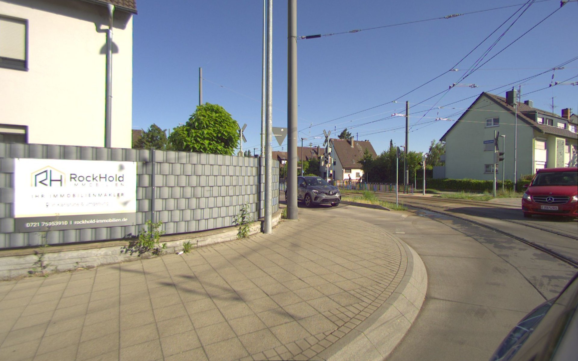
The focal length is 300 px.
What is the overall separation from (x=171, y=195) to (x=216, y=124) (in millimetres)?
3980

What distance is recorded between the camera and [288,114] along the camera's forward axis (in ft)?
30.2

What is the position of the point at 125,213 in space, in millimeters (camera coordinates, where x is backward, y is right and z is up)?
(-4813, -2576, -564)

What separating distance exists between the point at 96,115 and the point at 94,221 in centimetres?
620

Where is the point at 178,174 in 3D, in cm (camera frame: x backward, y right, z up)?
(-530, -189, 5)

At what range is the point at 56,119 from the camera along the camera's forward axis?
8.93 metres

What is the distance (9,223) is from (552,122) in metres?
47.6

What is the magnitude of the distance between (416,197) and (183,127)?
17.5 metres

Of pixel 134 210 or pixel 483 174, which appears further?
pixel 483 174

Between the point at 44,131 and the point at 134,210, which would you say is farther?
the point at 44,131

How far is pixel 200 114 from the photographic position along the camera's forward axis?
338 inches

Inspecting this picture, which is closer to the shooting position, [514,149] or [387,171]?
[514,149]

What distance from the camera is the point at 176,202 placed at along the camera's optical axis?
208 inches

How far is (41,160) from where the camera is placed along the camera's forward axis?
169 inches

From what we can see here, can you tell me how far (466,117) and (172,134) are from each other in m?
41.3

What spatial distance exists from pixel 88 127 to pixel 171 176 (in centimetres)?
604

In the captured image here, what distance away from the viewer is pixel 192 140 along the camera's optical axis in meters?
8.37

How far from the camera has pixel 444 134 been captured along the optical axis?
41608 mm

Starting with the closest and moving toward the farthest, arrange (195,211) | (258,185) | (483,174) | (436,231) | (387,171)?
(195,211), (258,185), (436,231), (483,174), (387,171)

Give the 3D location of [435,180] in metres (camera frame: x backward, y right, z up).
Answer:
(-37.60, 18.88, -0.46)

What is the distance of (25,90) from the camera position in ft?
28.2

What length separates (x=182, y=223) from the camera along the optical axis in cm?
534

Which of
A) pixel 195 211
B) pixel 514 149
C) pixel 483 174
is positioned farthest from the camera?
pixel 483 174
